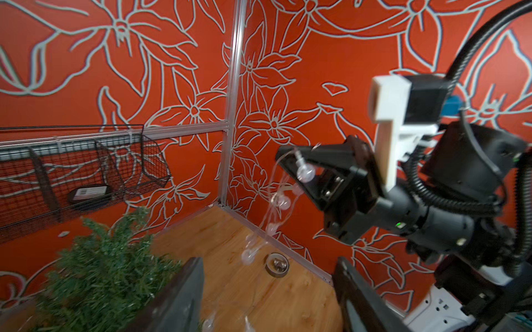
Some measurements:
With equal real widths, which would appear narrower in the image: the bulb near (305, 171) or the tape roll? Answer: The tape roll
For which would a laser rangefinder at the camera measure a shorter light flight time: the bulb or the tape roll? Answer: The bulb
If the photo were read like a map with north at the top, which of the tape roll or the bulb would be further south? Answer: The tape roll
